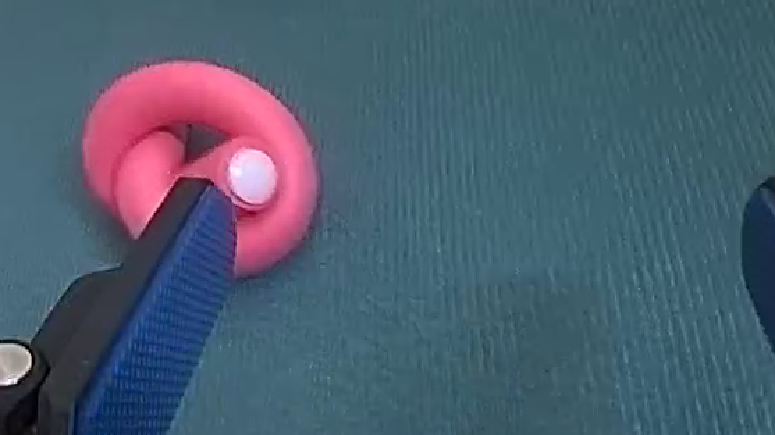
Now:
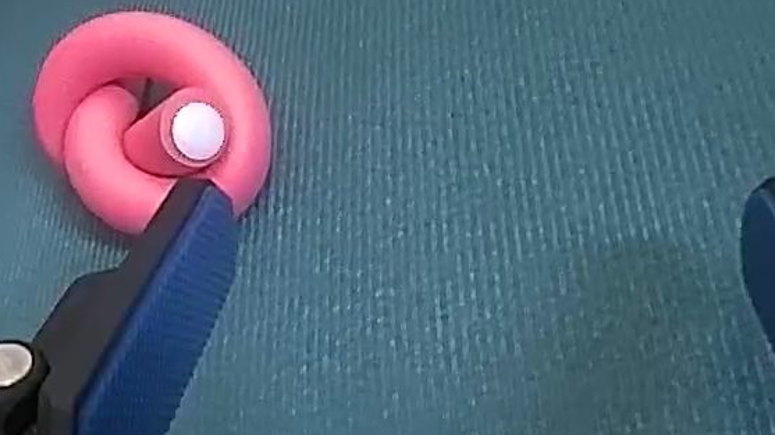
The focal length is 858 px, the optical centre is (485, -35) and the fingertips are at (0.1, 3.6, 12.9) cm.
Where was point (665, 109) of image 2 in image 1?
[682, 153]
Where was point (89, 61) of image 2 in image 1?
[139, 109]
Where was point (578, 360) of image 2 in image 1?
[607, 384]
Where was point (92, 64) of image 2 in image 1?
[142, 112]
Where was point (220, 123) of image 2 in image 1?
[273, 170]
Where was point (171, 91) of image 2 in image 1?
[223, 138]
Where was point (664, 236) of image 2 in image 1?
[685, 270]
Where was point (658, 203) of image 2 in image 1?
[680, 240]
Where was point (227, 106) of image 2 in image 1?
[278, 153]
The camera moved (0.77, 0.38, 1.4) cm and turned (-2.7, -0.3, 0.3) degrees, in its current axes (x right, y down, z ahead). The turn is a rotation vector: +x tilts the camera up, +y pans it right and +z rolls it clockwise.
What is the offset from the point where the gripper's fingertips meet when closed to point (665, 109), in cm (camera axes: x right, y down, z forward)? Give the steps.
In image 1: (682, 153)
Lens distortion: too large to triangulate
Estimated depth ≈ 15.4 cm
Right of the camera = (x - centre x) · depth / focal length = (665 - 485) · 15.4 / 858 = 3.2 cm
Down from the camera = (y - centre y) · depth / focal length = (109 - (-35)) · 15.4 / 858 = 2.6 cm
Offset = (right, down, depth) - fingertips = (3.2, 2.6, 15.4) - (0.1, 3.6, 12.9) = (3.1, -1.0, 2.5) cm
If I closed now, would that point be between the fingertips? no
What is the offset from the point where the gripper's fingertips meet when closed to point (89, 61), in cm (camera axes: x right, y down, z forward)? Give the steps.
In image 1: (139, 109)
Lens distortion: too large to triangulate
Estimated depth ≈ 17.1 cm
Right of the camera ≈ -8.6 cm
Down from the camera ≈ 2.1 cm
Offset = (right, down, depth) - fingertips = (-8.6, 2.1, 17.1) - (0.1, 3.6, 12.9) = (-8.7, -1.5, 4.2) cm
If I closed now, would that point be between the fingertips? no
